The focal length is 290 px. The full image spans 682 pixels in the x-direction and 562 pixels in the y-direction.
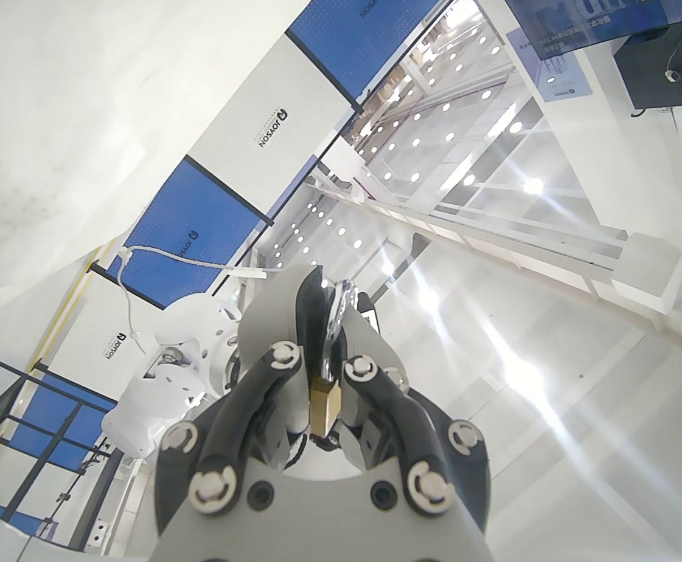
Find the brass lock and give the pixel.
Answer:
(324, 407)

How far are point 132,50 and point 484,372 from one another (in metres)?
6.989

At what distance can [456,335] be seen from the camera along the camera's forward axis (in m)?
6.847

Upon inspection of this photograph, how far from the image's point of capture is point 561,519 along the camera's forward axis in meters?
4.254

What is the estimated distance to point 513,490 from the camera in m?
4.881

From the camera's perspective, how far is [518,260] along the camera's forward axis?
642.0 cm

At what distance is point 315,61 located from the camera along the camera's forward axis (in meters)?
2.650

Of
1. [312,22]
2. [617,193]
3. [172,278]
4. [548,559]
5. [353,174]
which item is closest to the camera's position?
[312,22]

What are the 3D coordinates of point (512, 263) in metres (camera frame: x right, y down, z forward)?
(3.905, -0.386, 6.704)

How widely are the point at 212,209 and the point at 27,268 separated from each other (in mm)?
2892

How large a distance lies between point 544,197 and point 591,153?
3.595m

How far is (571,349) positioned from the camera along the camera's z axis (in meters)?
5.251

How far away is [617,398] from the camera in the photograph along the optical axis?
14.678 ft

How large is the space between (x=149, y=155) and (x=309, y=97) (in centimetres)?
282.4

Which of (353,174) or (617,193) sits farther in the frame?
(353,174)

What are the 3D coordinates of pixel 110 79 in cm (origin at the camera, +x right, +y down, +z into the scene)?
(-17.1, -15.0, 20.2)

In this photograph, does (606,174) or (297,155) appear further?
(606,174)

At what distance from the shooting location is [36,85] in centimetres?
14.4
